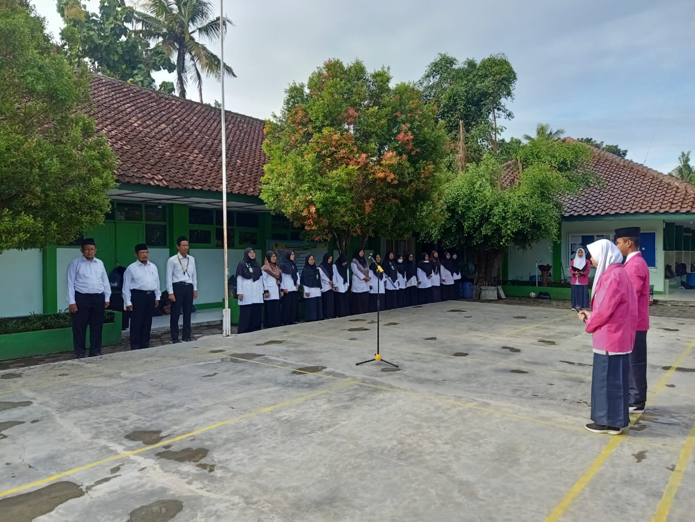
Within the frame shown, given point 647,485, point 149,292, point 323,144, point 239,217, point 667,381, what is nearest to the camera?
point 647,485

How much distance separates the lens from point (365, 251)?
1739 cm

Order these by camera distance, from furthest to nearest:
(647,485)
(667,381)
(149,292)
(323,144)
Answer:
(323,144)
(149,292)
(667,381)
(647,485)

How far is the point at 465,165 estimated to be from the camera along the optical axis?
17.7 metres

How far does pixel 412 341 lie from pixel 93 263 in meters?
5.28

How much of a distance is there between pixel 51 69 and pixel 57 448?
5.00m

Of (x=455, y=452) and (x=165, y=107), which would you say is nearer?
(x=455, y=452)

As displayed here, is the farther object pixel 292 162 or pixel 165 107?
pixel 165 107

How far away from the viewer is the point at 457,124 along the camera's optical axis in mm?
22000

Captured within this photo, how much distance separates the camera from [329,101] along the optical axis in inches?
419

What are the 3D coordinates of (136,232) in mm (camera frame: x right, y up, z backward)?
(-4747, 629, -11617)

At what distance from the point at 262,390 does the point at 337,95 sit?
22.9ft

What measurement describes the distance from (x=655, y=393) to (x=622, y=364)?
183 cm

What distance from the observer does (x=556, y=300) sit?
1670 cm

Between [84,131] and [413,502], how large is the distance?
6869 millimetres

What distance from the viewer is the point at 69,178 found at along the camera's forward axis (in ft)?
22.7

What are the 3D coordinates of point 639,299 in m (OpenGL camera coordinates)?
(2.83, -0.37, -5.00)

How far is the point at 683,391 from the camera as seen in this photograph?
581cm

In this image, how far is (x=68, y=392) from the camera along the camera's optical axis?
5715mm

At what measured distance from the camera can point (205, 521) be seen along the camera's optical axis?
10.0ft

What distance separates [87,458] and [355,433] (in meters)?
2.12

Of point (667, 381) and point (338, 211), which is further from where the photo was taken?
point (338, 211)

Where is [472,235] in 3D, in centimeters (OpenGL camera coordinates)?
(372, 75, -1535)
